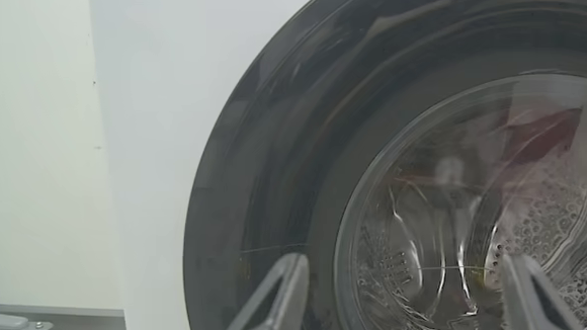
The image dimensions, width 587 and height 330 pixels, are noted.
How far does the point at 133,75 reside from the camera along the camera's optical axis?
0.345m

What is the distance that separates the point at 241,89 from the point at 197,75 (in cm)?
4.1

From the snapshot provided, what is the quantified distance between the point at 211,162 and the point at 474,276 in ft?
0.716

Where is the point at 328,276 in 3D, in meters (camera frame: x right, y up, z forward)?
(0.024, -0.079, 0.350)

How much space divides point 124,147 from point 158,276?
0.091 m

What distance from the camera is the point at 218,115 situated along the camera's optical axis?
0.343 meters

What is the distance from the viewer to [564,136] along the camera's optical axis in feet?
1.092

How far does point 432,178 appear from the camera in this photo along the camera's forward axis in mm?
356

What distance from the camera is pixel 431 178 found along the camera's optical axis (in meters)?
0.356

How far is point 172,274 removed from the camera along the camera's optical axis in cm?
36.6

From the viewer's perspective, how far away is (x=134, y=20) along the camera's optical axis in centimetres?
33.9

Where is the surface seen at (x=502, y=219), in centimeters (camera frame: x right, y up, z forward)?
(16.1, -4.0, 36.2)

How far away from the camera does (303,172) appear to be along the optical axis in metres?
0.325

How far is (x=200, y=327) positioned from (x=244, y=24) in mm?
197

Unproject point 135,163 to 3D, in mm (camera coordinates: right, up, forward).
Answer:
(-101, -1, 356)

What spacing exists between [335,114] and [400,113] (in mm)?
41

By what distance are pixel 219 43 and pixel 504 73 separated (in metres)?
0.176

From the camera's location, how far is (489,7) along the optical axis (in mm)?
282
